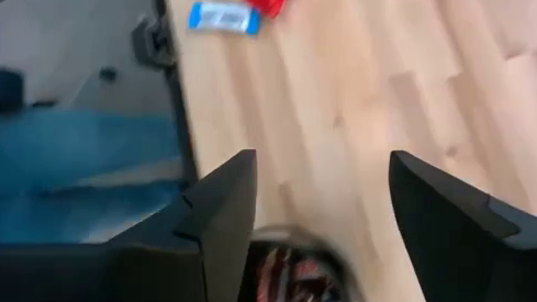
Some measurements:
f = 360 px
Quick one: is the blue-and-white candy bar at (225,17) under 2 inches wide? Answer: yes
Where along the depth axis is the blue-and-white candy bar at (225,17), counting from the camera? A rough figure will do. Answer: 17 inches
